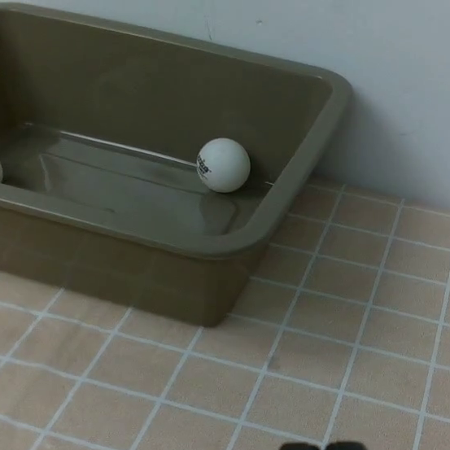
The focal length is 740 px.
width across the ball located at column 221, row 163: 40 millimeters
